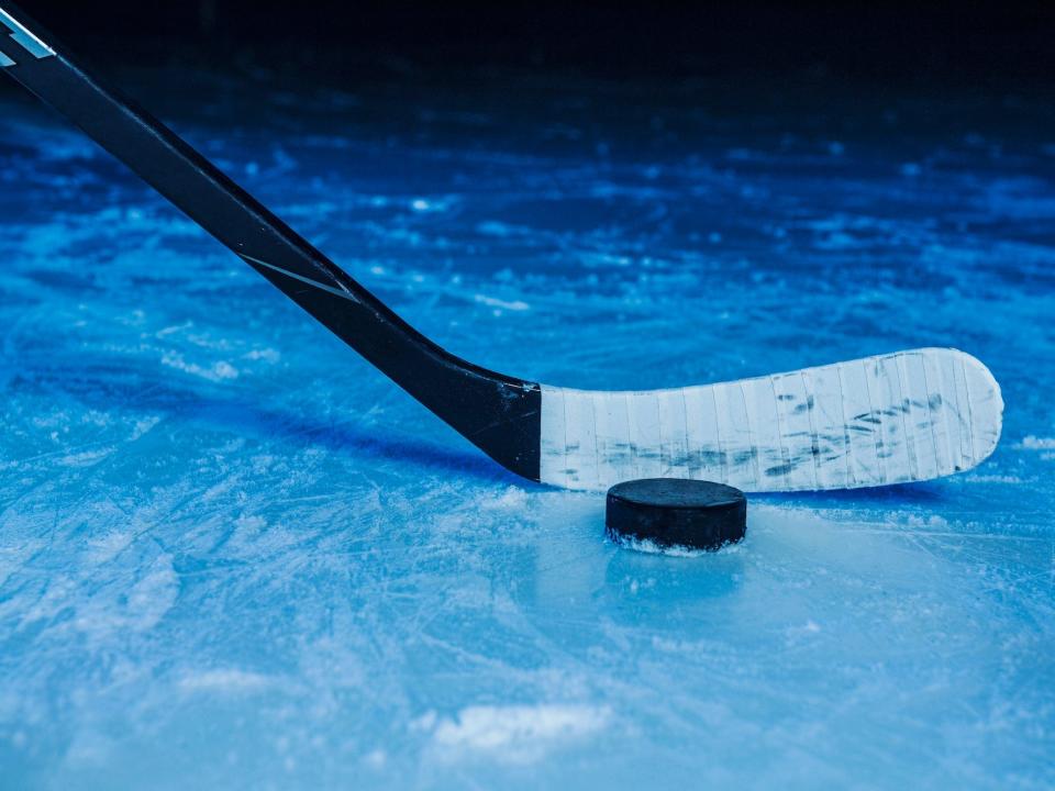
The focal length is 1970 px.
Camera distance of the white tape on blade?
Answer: 1.138 metres
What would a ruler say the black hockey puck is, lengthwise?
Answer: 0.075 metres
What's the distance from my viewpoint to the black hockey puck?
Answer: 1.045 metres
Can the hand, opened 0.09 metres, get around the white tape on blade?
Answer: yes
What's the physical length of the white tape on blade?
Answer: 0.264 metres
